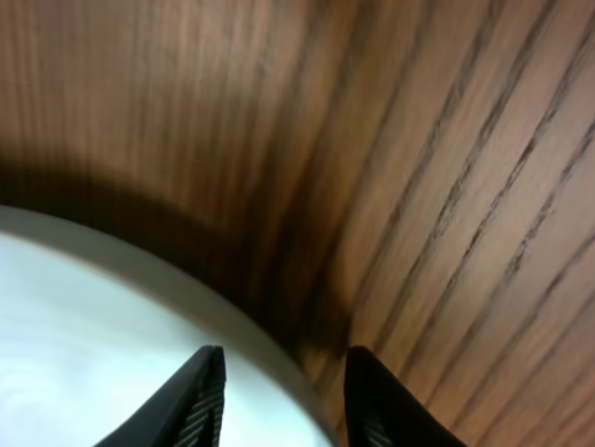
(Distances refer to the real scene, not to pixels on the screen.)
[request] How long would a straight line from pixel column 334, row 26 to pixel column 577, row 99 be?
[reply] ~1.7 inches
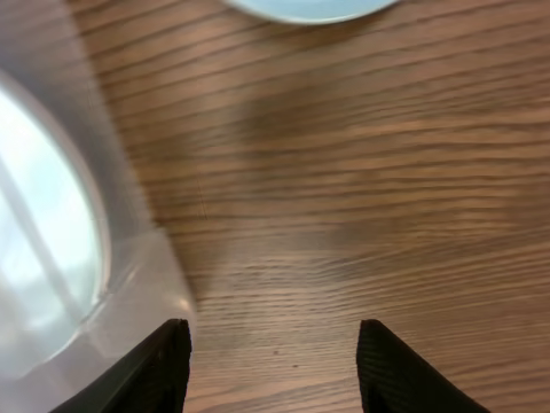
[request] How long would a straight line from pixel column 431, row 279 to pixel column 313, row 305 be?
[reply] ~2.8 inches
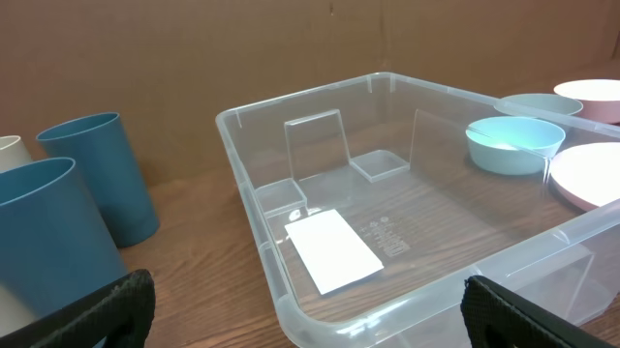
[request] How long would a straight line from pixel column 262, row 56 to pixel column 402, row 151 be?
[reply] ~11.4 inches
